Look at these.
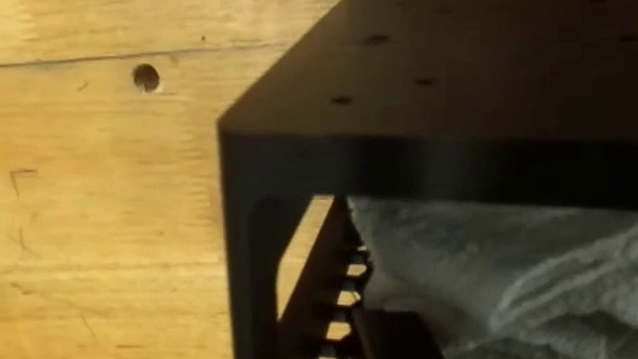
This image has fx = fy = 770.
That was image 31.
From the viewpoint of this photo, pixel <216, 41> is 0.254 meters away.
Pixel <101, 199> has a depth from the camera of 0.283 meters.
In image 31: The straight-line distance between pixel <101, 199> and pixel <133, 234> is 0.017 meters.
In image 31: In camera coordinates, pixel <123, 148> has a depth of 0.274 meters.
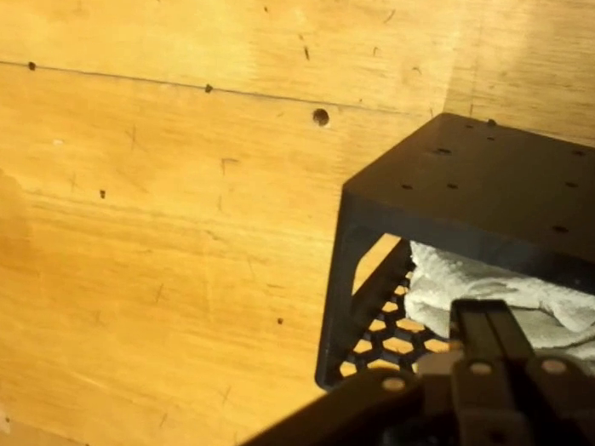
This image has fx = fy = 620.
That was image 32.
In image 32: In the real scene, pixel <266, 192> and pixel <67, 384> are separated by 0.262 meters, point to point.
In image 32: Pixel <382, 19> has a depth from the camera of 0.306 meters.
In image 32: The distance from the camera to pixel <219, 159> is 0.377 meters.
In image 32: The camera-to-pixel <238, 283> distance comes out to 0.402 meters.
